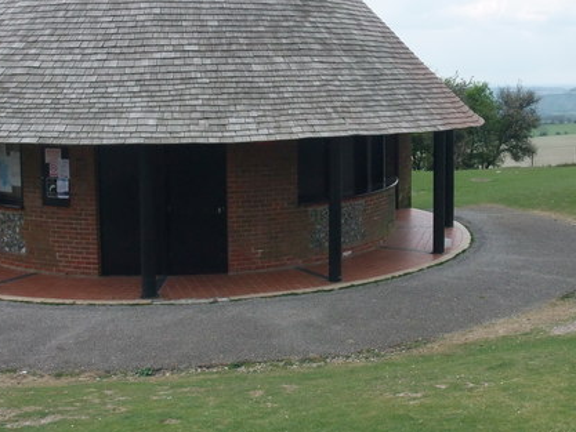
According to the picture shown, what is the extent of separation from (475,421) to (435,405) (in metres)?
0.66

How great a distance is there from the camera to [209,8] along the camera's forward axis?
1438cm

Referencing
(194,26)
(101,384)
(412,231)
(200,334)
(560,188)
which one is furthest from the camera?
(560,188)

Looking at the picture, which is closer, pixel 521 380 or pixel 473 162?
pixel 521 380

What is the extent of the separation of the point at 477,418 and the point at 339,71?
29.4 feet

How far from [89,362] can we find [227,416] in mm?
3638

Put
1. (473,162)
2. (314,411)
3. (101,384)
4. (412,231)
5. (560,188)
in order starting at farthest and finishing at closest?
(473,162), (560,188), (412,231), (101,384), (314,411)

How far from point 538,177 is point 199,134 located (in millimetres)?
18828

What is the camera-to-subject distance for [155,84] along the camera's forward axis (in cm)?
1323

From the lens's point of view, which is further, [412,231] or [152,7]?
[412,231]

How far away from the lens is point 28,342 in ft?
37.7

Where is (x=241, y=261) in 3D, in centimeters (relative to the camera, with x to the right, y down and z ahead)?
(-84, 83, 1478)

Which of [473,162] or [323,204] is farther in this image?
[473,162]

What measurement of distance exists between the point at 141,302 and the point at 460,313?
16.9 feet

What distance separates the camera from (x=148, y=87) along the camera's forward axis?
1320 centimetres

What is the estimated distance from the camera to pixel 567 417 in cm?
634

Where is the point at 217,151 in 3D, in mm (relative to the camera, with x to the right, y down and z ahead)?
(-1255, -1185, 14375)

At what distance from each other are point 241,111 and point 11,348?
16.1 ft

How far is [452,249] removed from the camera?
53.8 ft

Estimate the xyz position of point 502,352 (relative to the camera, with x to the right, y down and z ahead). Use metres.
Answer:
(2.60, 1.66, 9.43)

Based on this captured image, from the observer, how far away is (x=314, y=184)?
15.3 meters

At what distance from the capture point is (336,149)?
13.5 m

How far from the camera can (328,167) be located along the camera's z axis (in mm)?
14810
